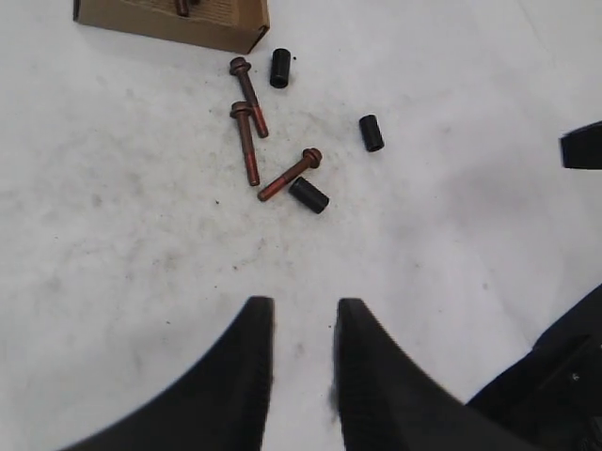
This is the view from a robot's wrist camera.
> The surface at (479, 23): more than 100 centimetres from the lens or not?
Nope.
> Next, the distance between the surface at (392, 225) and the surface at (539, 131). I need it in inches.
About 12.3 inches.
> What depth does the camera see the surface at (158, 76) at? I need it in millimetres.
About 386 millimetres.
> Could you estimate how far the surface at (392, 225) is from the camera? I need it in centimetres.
About 45.0 centimetres.
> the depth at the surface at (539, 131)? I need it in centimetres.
About 62.7 centimetres.
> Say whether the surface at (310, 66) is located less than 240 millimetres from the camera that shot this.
Nope.
